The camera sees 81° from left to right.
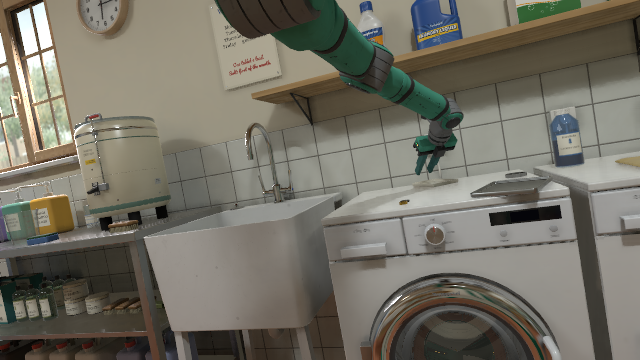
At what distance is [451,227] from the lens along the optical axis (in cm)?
93.4

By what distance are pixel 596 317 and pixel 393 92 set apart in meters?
0.76

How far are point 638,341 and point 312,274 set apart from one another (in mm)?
834

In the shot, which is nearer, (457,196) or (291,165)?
(457,196)

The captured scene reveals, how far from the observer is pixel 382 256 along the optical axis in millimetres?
997

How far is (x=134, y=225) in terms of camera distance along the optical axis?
142.9cm

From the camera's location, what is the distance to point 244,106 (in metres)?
1.78

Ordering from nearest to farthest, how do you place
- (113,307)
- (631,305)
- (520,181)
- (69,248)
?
1. (631,305)
2. (520,181)
3. (69,248)
4. (113,307)

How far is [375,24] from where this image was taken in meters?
1.45

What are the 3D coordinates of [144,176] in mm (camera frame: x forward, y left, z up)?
(1587, 738, 15)

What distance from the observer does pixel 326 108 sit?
1.66m

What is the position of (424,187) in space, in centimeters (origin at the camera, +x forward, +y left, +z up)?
(134.7, -37.3, -2.7)

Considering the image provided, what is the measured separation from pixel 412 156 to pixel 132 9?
1580 millimetres

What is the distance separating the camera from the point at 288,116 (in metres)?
1.71

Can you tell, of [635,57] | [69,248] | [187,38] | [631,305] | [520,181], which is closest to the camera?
[631,305]

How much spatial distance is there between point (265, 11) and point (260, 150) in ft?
4.41

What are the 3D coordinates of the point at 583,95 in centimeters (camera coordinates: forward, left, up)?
(135.4, -94.4, 30.3)

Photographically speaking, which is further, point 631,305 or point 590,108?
point 590,108

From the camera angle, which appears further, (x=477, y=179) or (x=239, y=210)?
(x=239, y=210)

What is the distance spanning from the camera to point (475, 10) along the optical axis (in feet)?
4.72

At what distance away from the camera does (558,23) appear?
1.18 metres

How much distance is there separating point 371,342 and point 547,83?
1.12 metres

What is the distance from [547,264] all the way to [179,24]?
71.64 inches
